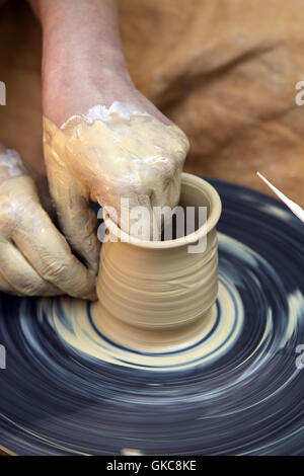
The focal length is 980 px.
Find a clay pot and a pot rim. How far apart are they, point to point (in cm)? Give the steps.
Clay pot: at (161, 281), depth ≈ 68.8 cm
Pot rim: at (182, 239), depth ≈ 67.2 cm
Difference in the image plane ≈ 3.3 cm
Depth difference = 68.8 − 67.2 = 1.6 cm
Straight-line distance = √(difference in the image plane² + depth difference²) = √(3.3² + 1.6²) = 3.7 cm
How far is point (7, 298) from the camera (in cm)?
76.9
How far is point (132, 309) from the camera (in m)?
0.70
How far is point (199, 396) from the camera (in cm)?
69.1
